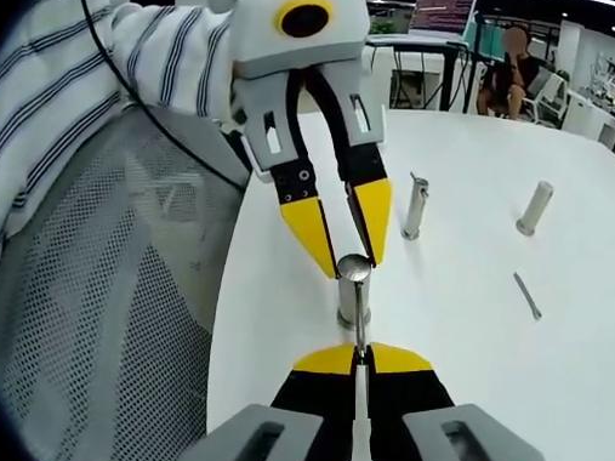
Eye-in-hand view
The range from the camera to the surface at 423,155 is 347 millimetres.
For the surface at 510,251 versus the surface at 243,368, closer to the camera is the surface at 243,368.
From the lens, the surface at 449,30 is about 433 millimetres away.
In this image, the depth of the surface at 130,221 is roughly 192 millimetres.
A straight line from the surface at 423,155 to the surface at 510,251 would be 201 millimetres long.
